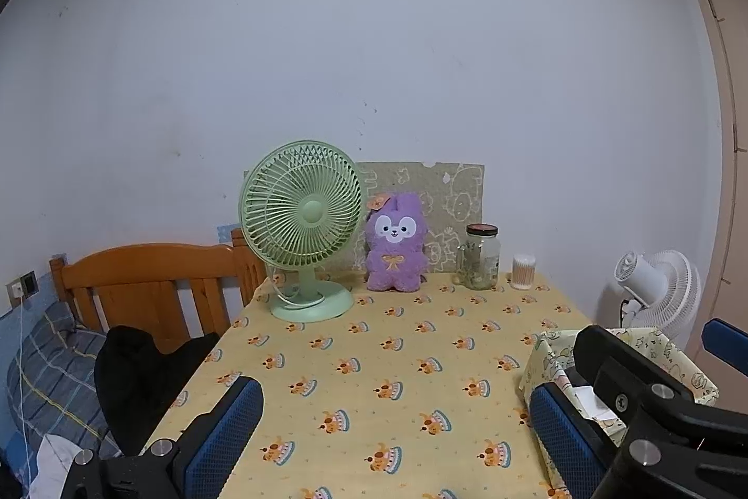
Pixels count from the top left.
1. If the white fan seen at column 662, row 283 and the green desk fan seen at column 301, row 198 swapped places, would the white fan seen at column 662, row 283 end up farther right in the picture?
no
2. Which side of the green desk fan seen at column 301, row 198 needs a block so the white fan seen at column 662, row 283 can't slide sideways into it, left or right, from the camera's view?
right
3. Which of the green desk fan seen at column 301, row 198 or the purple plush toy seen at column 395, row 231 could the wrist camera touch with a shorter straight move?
the green desk fan
